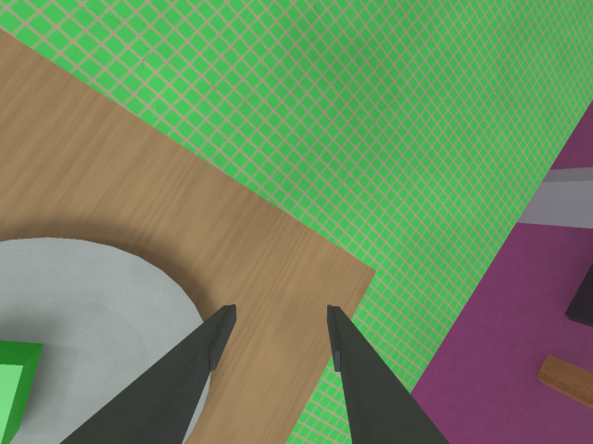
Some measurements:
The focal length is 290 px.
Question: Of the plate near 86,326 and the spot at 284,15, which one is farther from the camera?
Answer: spot at 284,15

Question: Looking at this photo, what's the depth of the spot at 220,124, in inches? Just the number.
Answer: 6.9

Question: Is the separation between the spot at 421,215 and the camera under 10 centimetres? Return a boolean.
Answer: false

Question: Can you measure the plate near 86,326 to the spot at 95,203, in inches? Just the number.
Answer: 2.6

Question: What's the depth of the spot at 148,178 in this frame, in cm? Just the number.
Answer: 16.4

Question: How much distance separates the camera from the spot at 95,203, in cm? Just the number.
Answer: 15.5

